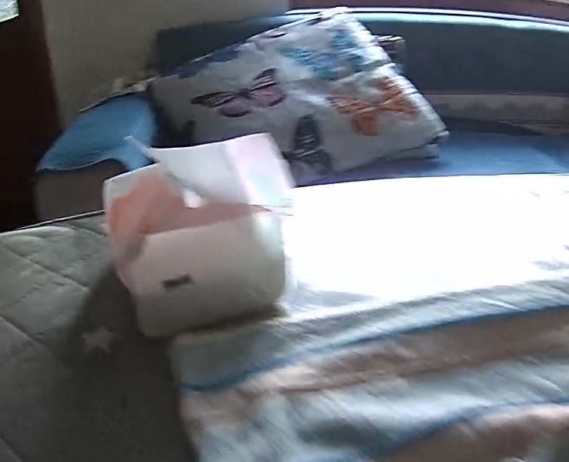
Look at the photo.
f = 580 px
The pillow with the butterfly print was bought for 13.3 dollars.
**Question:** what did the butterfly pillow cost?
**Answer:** It cost 13.3 dollars.

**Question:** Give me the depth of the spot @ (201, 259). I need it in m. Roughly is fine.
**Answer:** About 0.30 m.

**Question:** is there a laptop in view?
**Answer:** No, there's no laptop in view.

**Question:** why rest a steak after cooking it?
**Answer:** Resting lets the juices redistribute so less runs out when you cut it.

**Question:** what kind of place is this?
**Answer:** It's an indoor living area with a sofa and a quilted, fabric-covered surface in front of it.

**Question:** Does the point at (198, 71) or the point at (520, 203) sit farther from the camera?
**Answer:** That's the point at (198, 71).

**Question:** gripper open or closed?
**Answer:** Can't tell, gripper isn't visible

